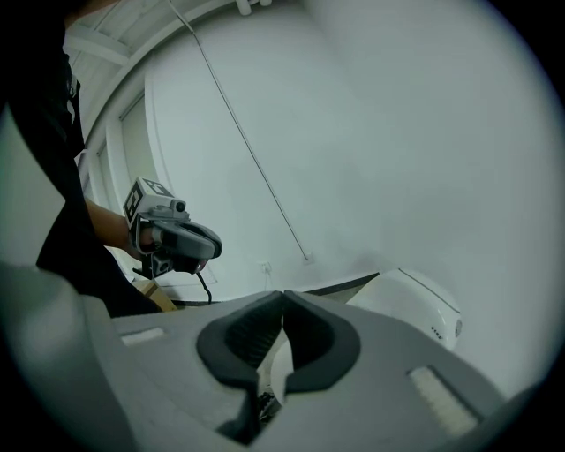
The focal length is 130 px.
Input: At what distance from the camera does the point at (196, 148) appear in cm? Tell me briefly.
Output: Roughly 79.3cm from the viewpoint.
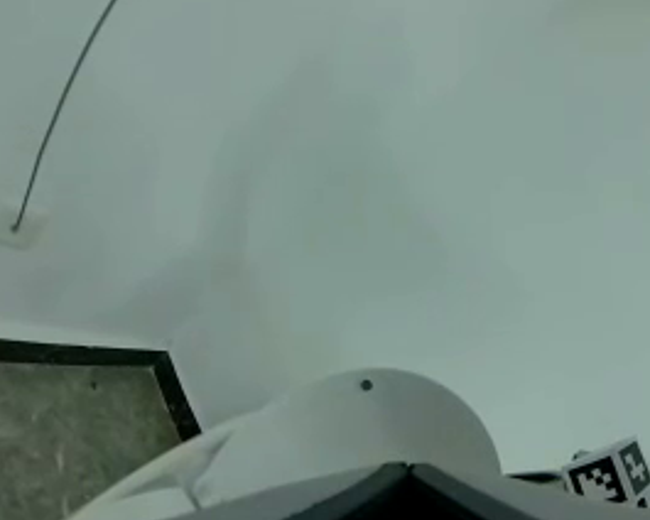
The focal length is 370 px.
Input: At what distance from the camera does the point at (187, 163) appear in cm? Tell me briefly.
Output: Roughly 76.8cm from the viewpoint.
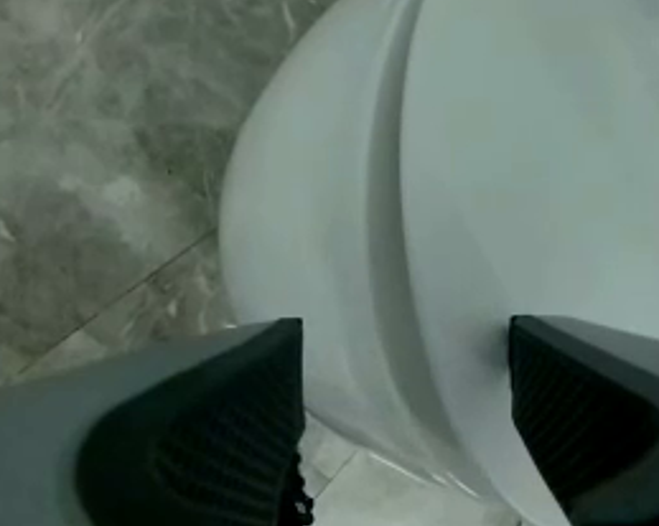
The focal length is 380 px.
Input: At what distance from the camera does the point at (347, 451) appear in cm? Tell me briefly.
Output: Roughly 62.5cm from the viewpoint.
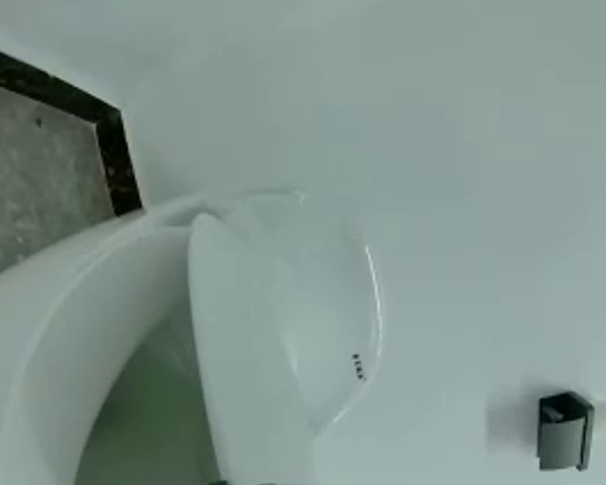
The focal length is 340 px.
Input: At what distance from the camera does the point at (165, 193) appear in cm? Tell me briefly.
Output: Roughly 95.3cm from the viewpoint.
